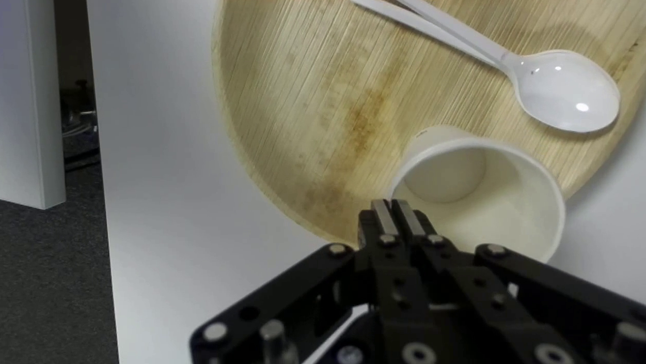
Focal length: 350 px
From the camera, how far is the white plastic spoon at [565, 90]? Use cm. around 20.9 cm
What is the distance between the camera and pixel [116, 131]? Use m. around 0.314 m
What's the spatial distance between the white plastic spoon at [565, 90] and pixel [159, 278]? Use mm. around 371 mm
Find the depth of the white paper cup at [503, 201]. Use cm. around 21.7 cm
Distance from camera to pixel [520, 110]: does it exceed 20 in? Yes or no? no
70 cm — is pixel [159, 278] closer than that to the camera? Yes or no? yes
